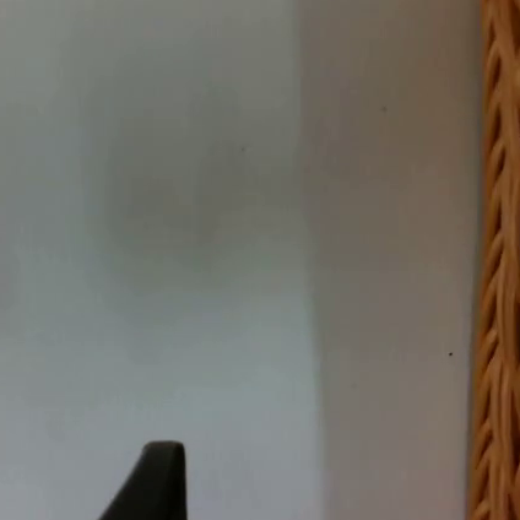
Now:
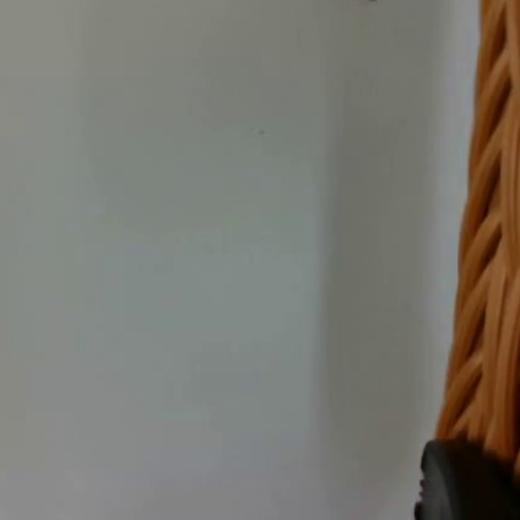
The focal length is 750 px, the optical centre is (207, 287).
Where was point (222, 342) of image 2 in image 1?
out of view
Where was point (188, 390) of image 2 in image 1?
out of view
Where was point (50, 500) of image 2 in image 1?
out of view
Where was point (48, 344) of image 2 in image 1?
out of view
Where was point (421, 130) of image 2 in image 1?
out of view
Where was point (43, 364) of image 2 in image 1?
out of view
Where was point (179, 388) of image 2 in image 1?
out of view
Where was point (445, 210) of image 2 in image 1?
out of view
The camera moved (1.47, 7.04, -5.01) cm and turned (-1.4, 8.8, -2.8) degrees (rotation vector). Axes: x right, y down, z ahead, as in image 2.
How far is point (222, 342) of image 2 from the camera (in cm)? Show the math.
Same point in image 1: out of view, so can't triangulate
Depth: about 27.8 cm
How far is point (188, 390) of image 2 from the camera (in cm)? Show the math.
Same point in image 1: out of view, so can't triangulate
Depth: about 27.8 cm
